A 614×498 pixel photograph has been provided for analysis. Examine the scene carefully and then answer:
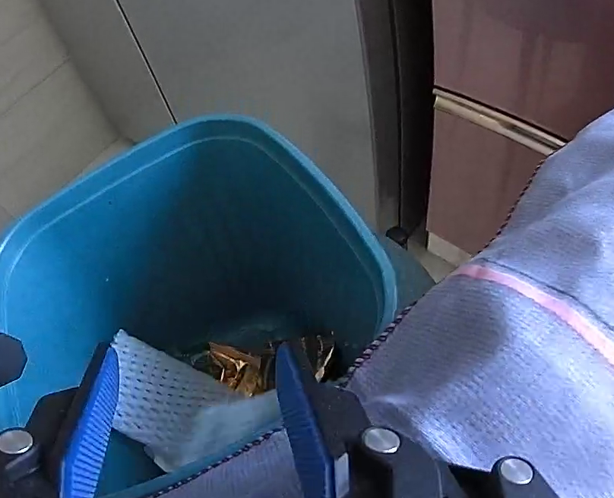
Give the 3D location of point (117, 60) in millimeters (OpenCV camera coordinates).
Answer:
(-417, -438, 944)

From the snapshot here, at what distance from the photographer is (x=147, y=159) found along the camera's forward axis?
0.269 meters

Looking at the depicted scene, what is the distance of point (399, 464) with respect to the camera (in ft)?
0.249

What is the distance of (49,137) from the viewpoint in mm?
1174

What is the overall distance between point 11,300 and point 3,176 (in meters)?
1.138

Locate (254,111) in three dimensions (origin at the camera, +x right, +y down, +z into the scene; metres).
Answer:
(-0.084, -0.236, 0.779)

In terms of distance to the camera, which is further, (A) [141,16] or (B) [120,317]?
(A) [141,16]

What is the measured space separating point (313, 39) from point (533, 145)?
0.320m

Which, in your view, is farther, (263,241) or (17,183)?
(17,183)

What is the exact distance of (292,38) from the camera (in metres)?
0.580

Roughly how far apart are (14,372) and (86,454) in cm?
8.9

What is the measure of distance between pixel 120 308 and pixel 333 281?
173 mm

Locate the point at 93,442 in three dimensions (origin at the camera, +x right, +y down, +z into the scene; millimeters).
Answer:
(-42, 41, 83)

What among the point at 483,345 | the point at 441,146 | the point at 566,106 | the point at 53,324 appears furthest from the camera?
the point at 441,146

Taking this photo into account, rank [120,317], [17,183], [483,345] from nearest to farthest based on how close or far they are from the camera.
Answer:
[483,345], [120,317], [17,183]

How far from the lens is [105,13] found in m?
0.803

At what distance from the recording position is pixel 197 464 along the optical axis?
0.156 meters

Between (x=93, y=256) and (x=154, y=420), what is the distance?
120 mm

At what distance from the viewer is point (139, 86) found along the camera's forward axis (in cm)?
98.0

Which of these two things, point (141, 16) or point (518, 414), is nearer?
point (518, 414)

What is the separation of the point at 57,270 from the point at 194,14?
542mm

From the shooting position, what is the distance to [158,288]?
337 mm

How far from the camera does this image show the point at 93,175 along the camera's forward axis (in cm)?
25.6
